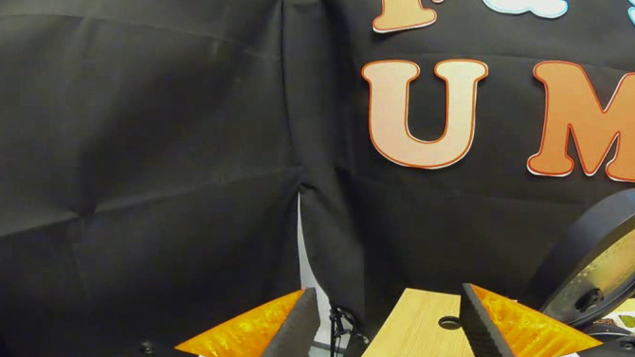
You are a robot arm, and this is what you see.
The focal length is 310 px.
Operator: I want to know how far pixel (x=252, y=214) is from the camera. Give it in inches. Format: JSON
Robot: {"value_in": 30.4}
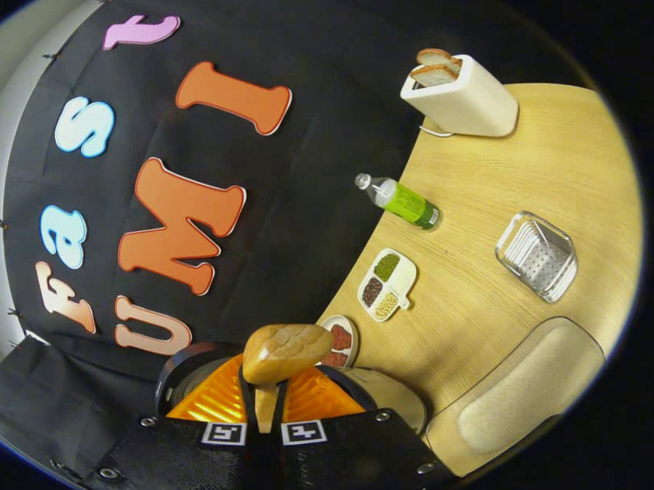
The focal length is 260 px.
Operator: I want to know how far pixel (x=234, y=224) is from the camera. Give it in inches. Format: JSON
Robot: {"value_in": 25.2}
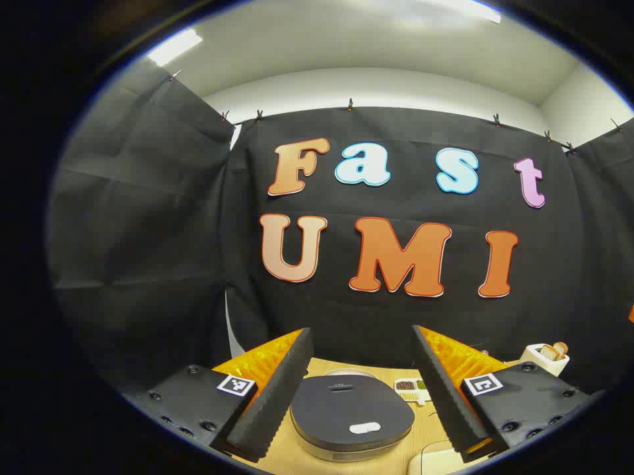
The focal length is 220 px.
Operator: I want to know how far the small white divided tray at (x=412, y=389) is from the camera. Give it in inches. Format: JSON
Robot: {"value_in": 17.9}
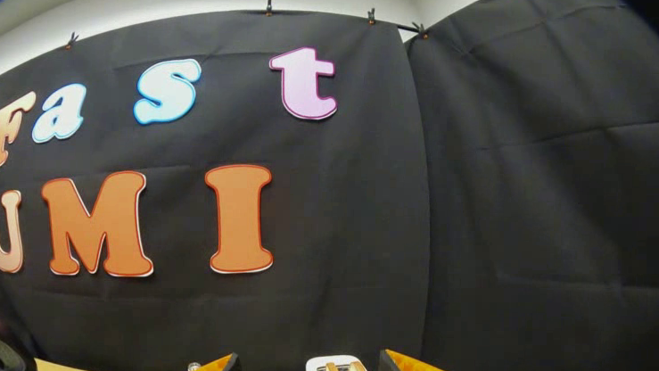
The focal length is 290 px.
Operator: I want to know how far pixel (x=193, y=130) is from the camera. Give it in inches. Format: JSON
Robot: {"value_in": 26.3}
